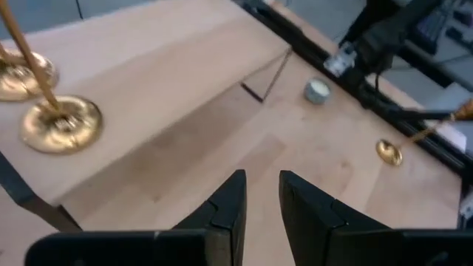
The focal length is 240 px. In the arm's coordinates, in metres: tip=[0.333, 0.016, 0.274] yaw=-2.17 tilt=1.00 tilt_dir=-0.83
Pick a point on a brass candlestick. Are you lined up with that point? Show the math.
Brass candlestick: at (61, 125)
Spot straight below the gripper: (177, 260)
Offset right in the image ≈ -0.143 m
Offset up in the image ≈ 0.090 m
Image right, in the arm's axes = (cos(yaw), sin(yaw)) = (cos(-2.17), sin(-2.17)) = (-0.564, -0.826)
Image up, in the arm's axes = (-sin(yaw), cos(yaw)) = (0.826, -0.564)
Move = offset right * image right + offset up * image up = -0.143 * (-0.564, -0.826) + 0.090 * (0.826, -0.564) = (0.155, 0.067) m
New position = tip + move = (0.333, 0.016) + (0.155, 0.067) = (0.488, 0.083) m
Length of the move = sqrt(0.155^2 + 0.067^2) = 0.169 m
Lined up (within 0.02 m)? 0.169 >= 0.02, so no
